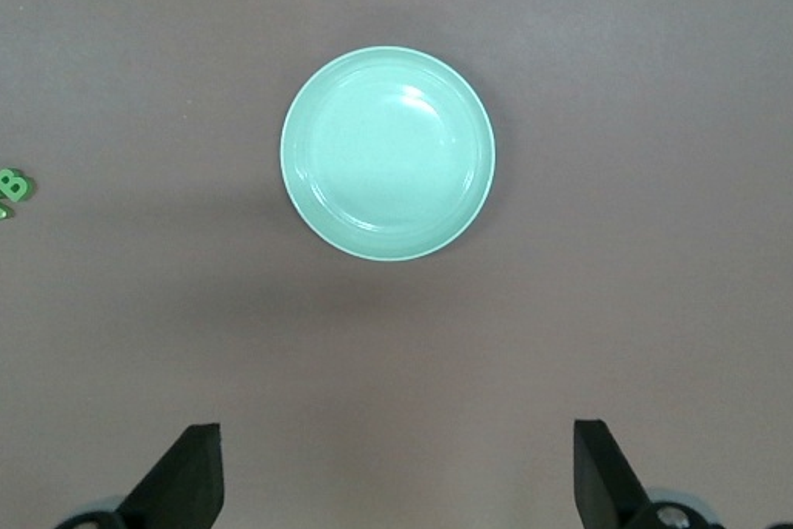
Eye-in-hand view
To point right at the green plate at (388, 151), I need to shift 32 mm left and 72 mm up.
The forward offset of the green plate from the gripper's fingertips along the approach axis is 418 mm.
